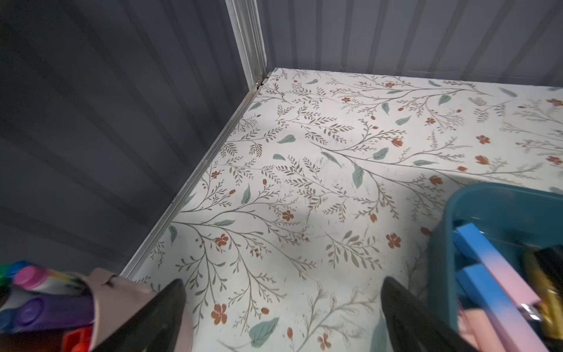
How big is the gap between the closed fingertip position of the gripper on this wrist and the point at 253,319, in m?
0.143

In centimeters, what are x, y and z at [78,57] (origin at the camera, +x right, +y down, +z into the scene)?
(-21.2, -11.6, 20.6)

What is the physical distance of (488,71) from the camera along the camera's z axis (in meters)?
0.354

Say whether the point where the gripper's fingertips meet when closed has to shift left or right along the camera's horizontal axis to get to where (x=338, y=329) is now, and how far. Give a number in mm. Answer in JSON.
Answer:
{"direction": "right", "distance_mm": 55}

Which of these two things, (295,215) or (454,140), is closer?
(295,215)

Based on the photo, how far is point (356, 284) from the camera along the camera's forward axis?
20.9cm

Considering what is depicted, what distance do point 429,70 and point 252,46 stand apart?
0.374 metres

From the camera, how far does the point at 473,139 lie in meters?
0.291

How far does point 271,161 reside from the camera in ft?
1.049

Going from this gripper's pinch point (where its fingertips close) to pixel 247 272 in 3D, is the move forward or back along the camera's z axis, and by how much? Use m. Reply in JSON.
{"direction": "forward", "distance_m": 0.135}

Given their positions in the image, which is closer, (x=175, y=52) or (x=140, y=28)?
(x=140, y=28)

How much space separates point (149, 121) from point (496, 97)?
559 mm

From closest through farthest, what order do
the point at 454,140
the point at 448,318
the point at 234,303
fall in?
1. the point at 448,318
2. the point at 234,303
3. the point at 454,140

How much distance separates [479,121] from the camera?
1.006ft

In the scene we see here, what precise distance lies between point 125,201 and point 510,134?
565mm

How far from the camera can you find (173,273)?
240 mm

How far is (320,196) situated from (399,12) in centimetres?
33.6

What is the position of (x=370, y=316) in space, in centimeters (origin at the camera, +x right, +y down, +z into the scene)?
(8.7, 12.9, 19.3)

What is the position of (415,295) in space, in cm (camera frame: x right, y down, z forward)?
(13.6, 11.3, 19.8)

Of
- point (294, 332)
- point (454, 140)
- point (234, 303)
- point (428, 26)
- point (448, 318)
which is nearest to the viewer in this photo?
point (448, 318)

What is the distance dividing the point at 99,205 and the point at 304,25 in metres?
0.460

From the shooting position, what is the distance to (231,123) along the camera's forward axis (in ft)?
1.462

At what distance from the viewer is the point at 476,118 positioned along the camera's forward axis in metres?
0.311

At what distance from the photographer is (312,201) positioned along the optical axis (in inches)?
10.64

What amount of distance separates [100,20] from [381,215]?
38.5cm

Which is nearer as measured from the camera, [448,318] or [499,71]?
[448,318]

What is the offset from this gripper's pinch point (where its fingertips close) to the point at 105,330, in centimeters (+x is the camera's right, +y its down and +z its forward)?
(-11.0, 3.9, 2.7)
